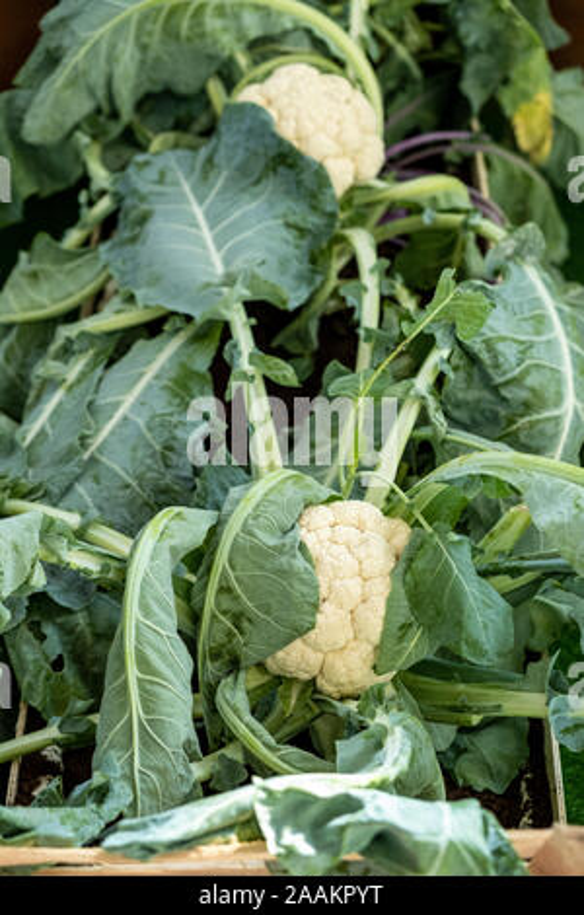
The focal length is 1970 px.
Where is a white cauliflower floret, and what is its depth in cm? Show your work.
Position in the image: (345, 596)
Edges: (328, 694), (363, 503)
Span in the image = sqrt((363 - 328)^2 + (694 - 503)^2) = 194 px
Actual span ≈ 14.6 cm
Depth = focal length * actual span / span in the image = 1970 * 14.6 / 194 = 148.3 cm
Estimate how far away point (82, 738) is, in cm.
154.9
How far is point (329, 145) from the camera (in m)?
1.861
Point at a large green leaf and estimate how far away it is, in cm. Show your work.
Position in the image: (333, 828)
Edges: (119, 824), (509, 843)
Span in the image = sqrt((509 - 119)^2 + (843 - 824)^2) = 390 px
Actual span ≈ 24.5 cm
Depth = focal length * actual span / span in the image = 1970 * 24.5 / 390 = 123.8 cm
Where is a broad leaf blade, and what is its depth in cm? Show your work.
Position in the image: (152, 672)
Edges: (141, 812), (168, 509)
Span in the image = sqrt((168 - 141)^2 + (812 - 509)^2) = 304 px
Actual span ≈ 22.2 cm
Depth = focal length * actual span / span in the image = 1970 * 22.2 / 304 = 143.9 cm
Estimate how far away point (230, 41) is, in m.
1.975
